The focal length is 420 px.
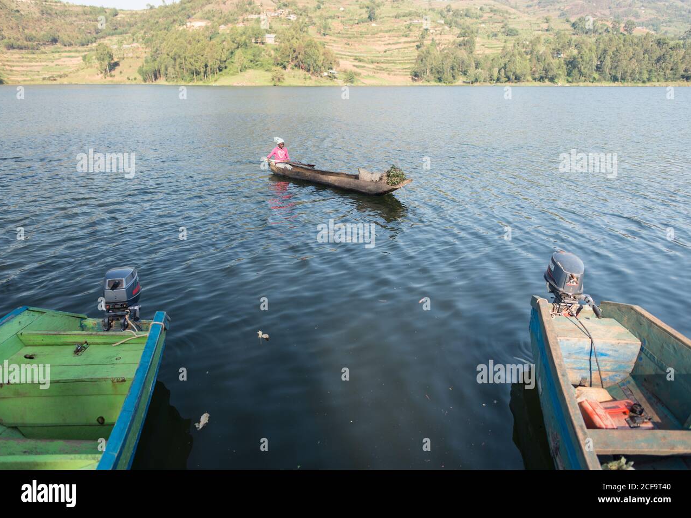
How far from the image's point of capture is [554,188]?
2878 cm

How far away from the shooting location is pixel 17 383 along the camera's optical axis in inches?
333

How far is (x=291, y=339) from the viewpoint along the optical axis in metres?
12.4

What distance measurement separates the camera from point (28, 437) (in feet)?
28.0

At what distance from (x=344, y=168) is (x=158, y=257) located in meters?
19.9

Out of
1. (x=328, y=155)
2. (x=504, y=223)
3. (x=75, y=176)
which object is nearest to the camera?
(x=504, y=223)

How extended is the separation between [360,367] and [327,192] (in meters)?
18.6

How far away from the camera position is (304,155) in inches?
1575

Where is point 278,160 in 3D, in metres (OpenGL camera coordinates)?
(-4.89, 7.22, -30.90)

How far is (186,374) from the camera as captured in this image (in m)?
11.0

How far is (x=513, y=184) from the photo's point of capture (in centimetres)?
2967

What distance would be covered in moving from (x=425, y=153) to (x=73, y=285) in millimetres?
32318

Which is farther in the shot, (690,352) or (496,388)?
(496,388)

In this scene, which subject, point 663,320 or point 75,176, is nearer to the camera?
point 663,320

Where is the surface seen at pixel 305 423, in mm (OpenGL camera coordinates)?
(-898, -3656, -9400)

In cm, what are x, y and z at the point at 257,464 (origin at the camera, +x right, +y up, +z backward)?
(-174, -407, -836)

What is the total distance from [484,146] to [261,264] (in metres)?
32.9

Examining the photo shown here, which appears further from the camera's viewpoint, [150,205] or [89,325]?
[150,205]

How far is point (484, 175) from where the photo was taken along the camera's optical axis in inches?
1259

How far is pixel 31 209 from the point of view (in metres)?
23.4

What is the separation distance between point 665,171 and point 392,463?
1382 inches

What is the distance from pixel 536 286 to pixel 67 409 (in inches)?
582

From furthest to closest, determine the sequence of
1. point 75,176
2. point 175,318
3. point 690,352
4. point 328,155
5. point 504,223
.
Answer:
point 328,155 > point 75,176 > point 504,223 > point 175,318 > point 690,352
